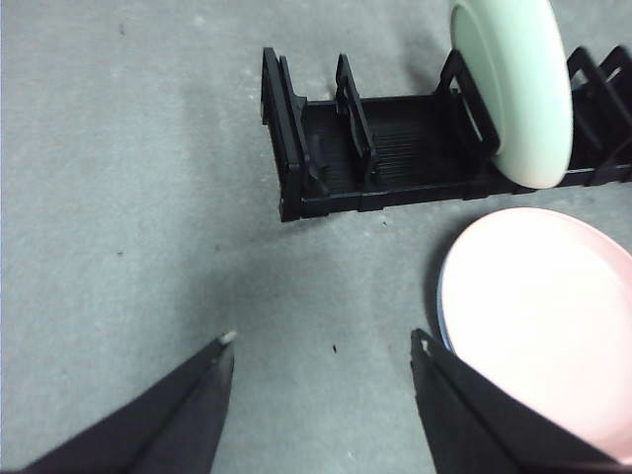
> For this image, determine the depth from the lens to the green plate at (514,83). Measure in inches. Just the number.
11.1
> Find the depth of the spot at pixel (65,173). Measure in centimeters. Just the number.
37.2
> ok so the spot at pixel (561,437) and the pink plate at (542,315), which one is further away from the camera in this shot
pink plate at (542,315)
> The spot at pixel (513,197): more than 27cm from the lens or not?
Yes
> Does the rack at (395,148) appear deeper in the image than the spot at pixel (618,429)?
Yes
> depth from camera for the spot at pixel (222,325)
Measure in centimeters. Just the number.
33.5
